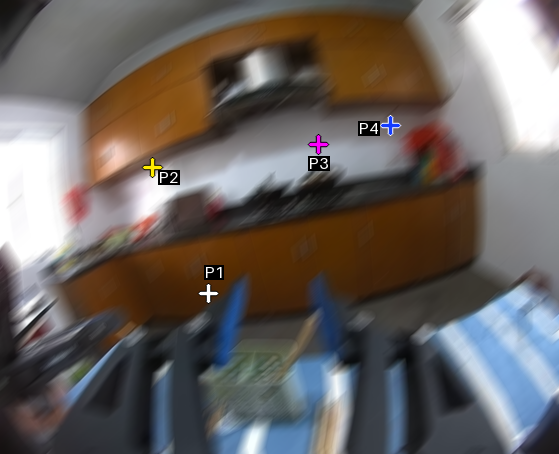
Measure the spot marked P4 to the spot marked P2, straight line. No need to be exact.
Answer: roughly 2.3 meters
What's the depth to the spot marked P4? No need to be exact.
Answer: roughly 1.6 meters
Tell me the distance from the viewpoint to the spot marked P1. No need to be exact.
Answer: roughly 1.5 meters
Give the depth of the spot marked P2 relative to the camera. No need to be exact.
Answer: roughly 1.9 meters
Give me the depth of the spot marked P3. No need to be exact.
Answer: roughly 1.7 meters
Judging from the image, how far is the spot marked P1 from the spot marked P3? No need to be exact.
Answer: roughly 1.5 meters
